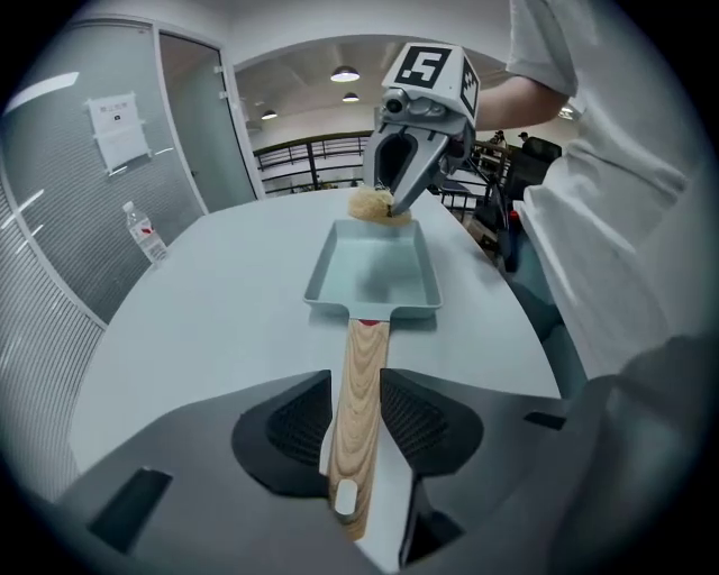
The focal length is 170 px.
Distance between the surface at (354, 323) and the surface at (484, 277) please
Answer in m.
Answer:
Close to 0.231 meters.
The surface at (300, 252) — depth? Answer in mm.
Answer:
296 millimeters or so.
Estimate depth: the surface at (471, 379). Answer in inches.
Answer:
It's 5.6 inches away.
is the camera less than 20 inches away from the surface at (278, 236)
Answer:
Yes.
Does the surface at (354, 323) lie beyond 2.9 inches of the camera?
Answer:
Yes.
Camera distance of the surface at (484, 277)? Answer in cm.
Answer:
I'd estimate 23.3 centimeters.
